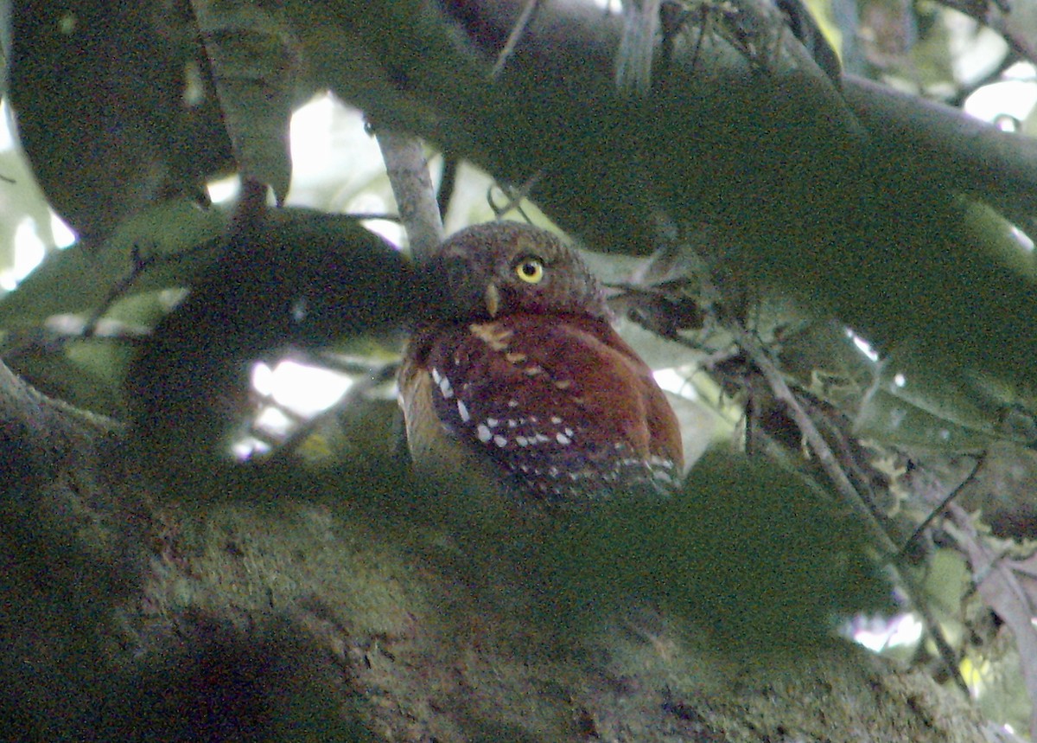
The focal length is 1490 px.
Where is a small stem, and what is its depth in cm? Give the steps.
Pixel: (413, 191)
Endpoints: (395, 131), (430, 254)
Size in the image = √((430 − 395)² + (254 − 131)²) = 128 px
Physical size ≈ 4.2 cm
Distance from the camera = focal length × physical size / size in the image = 1490 × 4.2 / 128 = 48.9 cm
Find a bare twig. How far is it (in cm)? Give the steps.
Pixel: (813, 437)
Endpoints: (732, 323), (892, 554)
Size in the image = √((892 − 732)² + (554 − 323)²) = 281 px
Physical size ≈ 12.1 cm
Distance from the camera = focal length × physical size / size in the image = 1490 × 12.1 / 281 = 64.2 cm
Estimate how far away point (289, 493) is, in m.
0.320
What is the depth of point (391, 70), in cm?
34.7
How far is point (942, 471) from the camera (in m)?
0.809
